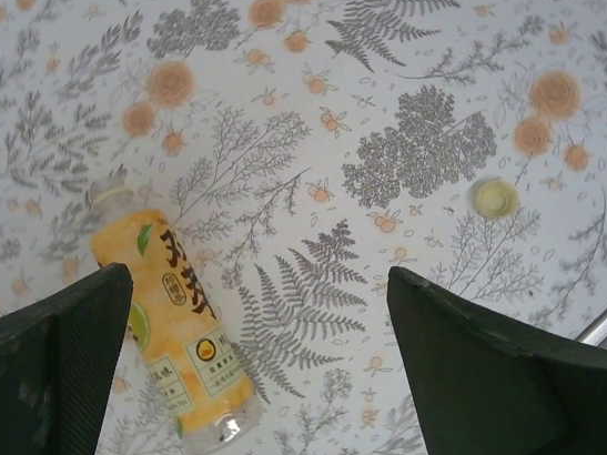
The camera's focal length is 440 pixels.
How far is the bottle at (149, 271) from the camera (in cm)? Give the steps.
Physical size ≈ 21.1 cm
Edges: (106, 178), (229, 441)
Size in the image = sqrt((229 - 106)^2 + (441 - 178)^2) = 290 px
Depth = focal length * physical size / size in the image = 440 * 21.1 / 290 = 32.0 cm
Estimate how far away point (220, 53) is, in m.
0.38
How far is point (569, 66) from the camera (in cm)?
36.2
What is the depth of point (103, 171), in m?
0.38
